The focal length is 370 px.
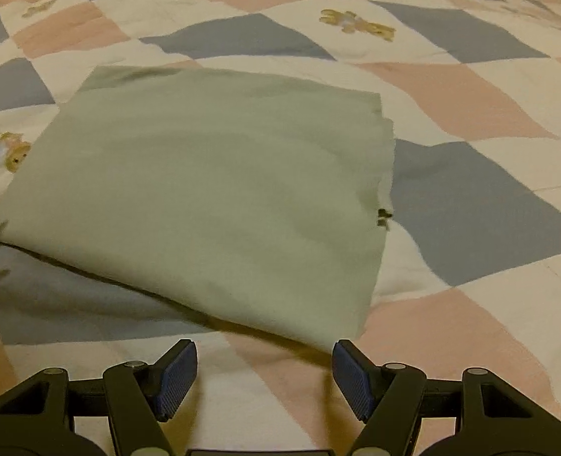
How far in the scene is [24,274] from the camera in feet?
0.656

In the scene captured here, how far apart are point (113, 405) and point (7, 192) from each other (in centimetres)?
24.4

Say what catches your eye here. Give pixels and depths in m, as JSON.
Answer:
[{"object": "checked teddy-bear quilt", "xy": [489, 94], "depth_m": 0.320}, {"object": "green cloth", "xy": [210, 195], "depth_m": 0.227}]

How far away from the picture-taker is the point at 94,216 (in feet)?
0.702

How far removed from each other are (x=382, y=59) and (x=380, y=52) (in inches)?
0.52

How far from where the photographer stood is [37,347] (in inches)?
7.01

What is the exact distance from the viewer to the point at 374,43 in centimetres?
35.0

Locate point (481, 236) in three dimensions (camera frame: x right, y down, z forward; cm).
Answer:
(13.7, 0.3, 22.9)

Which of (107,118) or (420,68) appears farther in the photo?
(420,68)

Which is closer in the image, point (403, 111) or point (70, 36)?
point (403, 111)

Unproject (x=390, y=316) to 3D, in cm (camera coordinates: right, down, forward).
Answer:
(6.3, 4.9, 20.0)

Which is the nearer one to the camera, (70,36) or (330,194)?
(330,194)

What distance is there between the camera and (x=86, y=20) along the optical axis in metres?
0.386

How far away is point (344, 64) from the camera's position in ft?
1.063

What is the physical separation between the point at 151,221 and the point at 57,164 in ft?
0.328

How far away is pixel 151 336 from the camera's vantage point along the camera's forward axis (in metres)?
0.187

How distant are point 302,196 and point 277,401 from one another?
0.120 m

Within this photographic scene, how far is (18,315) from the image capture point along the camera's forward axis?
0.612 ft
